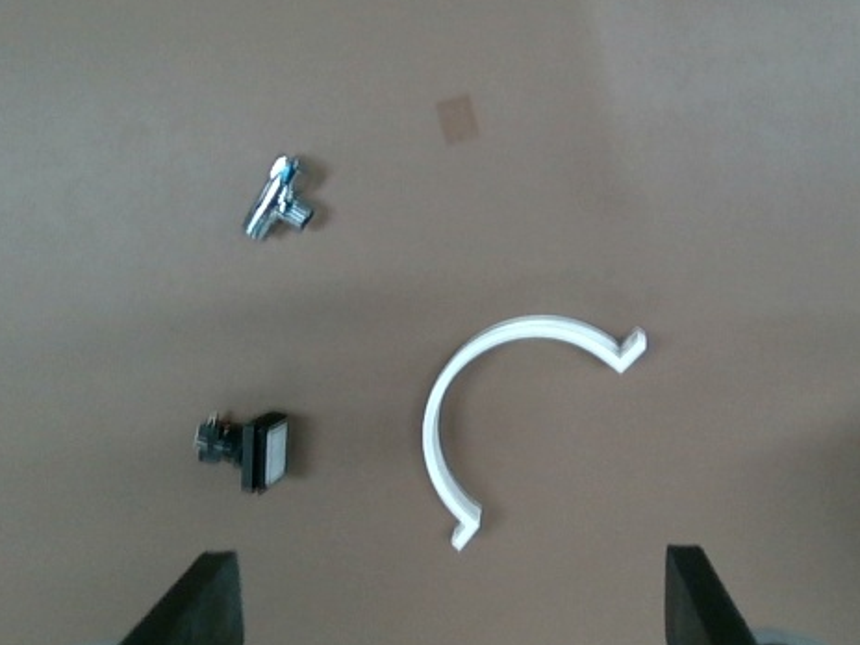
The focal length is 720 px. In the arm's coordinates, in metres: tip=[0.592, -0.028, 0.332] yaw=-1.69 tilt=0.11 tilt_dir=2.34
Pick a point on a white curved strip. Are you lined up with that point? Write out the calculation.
White curved strip: at (573, 330)
Going straight down, the gripper lands at: (520, 298)
Gap right in the picture ~ 0.036 m
Gap up in the picture ~ -0.021 m
Picture right, in the arm's axes = (cos(yaw), sin(yaw)) = (cos(-1.69), sin(-1.69)) = (-0.119, -0.993)
Picture up, in the arm's axes = (-sin(yaw), cos(yaw)) = (0.993, -0.119)
Move = gap right * picture right + gap up * picture up = 0.036 * (-0.119, -0.993) + (-0.021) * (0.993, -0.119) = (-0.025, -0.033) m
Goal = tip + move = (0.592, -0.028) + (-0.025, -0.033) = (0.567, -0.061) m
Length of the move = sqrt((-0.025)**2 + (-0.033)**2) = 0.041 m
Lined up (within 0.02 m)? 0.041 >= 0.02, so no
